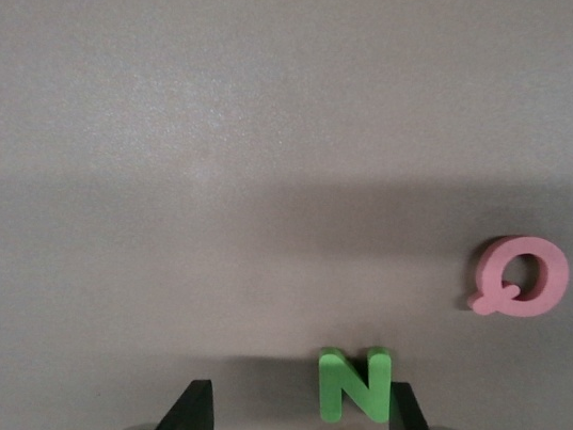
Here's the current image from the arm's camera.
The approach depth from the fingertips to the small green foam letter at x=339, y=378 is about 0.007 m.
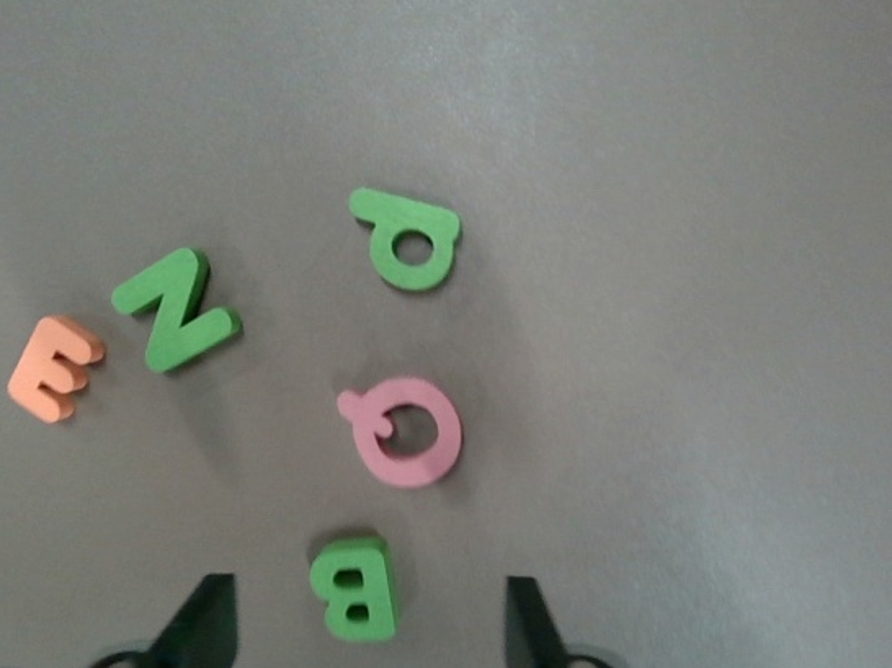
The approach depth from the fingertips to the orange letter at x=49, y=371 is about 0.043 m.
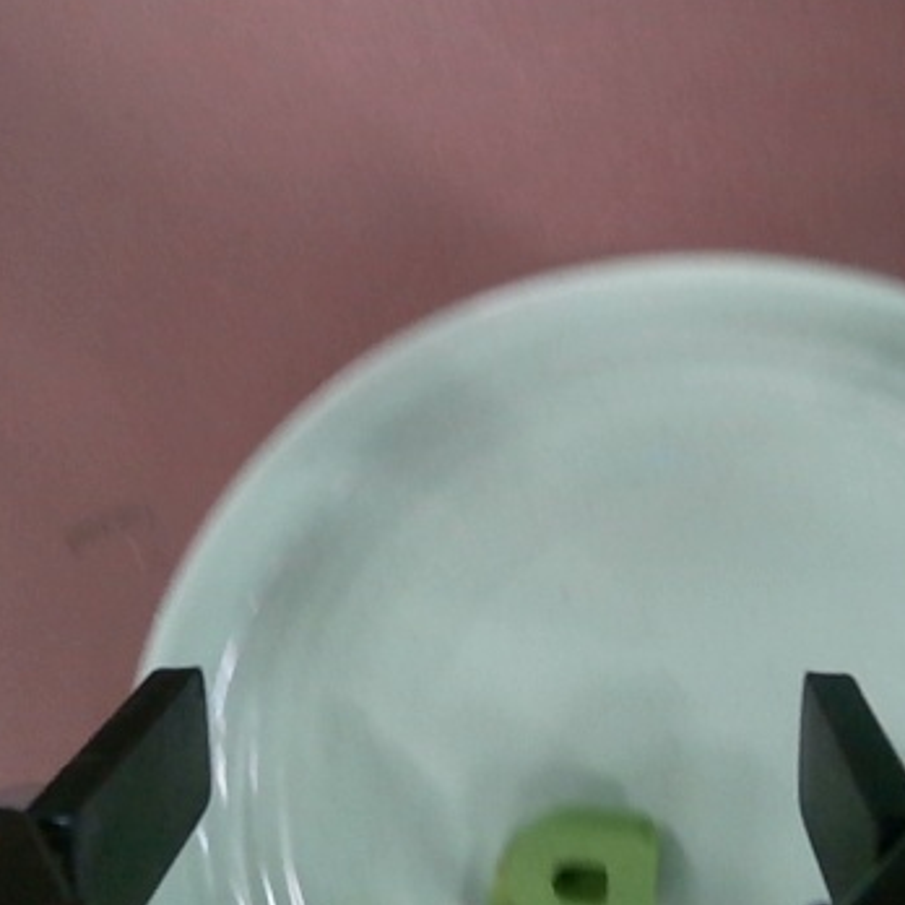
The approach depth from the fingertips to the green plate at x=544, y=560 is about 0.023 m.
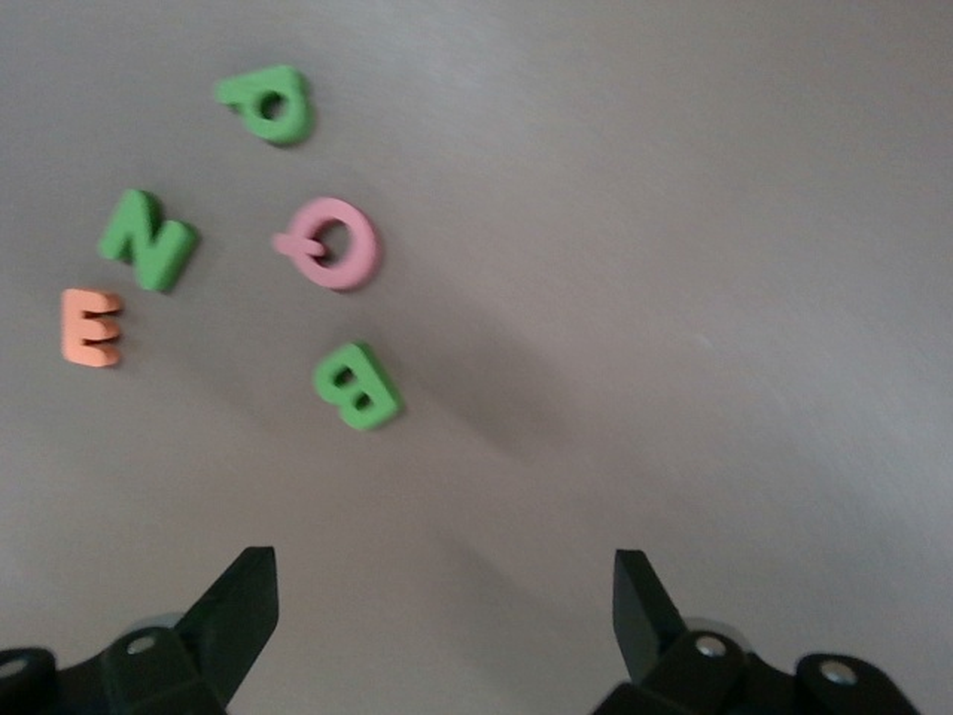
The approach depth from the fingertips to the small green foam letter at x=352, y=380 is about 0.069 m.
